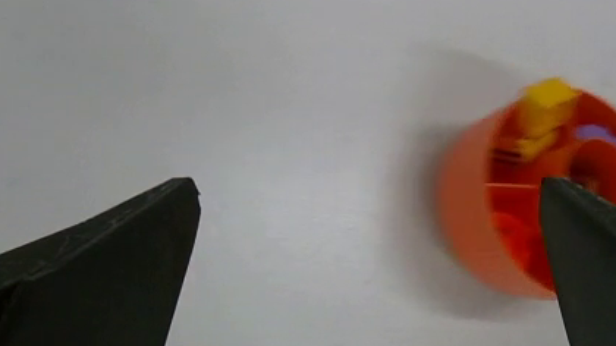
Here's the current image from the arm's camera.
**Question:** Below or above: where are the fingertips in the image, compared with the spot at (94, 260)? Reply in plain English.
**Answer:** The fingertips appear above the spot at (94, 260) in the image.

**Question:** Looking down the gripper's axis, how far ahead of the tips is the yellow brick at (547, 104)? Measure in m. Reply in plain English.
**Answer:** The axial distance from the jaws to the yellow brick at (547, 104) is 0.168 metres.

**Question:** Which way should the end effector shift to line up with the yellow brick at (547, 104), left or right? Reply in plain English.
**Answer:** The yellow brick at (547, 104) is positioned to the gripper's right.

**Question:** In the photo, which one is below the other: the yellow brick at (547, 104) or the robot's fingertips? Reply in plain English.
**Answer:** In the photo, the robot's fingertips are below the yellow brick at (547, 104).

